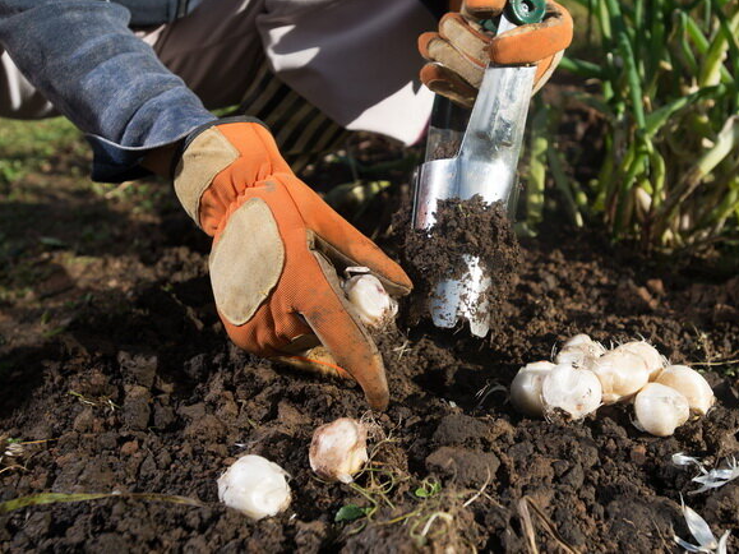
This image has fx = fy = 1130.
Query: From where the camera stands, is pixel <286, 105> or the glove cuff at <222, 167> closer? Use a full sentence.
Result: Weighing pixel <286, 105> against the glove cuff at <222, 167> for camera distance, the nearer is the glove cuff at <222, 167>.
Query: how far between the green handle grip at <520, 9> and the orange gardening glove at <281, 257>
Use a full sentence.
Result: The green handle grip at <520, 9> and the orange gardening glove at <281, 257> sit about 253 mm from each other.
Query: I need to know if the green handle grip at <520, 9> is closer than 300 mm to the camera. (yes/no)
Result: No.
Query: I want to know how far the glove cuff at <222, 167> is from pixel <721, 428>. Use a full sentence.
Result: In the real scene, the glove cuff at <222, 167> and pixel <721, 428> are separated by 380 mm, point to point.
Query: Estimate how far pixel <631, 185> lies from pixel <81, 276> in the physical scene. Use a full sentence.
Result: The vector from pixel <81, 276> to pixel <631, 185> has a length of 525 mm.
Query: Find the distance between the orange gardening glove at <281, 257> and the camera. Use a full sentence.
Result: The distance between the lens and the orange gardening glove at <281, 257> is 749 mm.
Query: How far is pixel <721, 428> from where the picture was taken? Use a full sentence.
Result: From the lens, pixel <721, 428> is about 739 mm away.
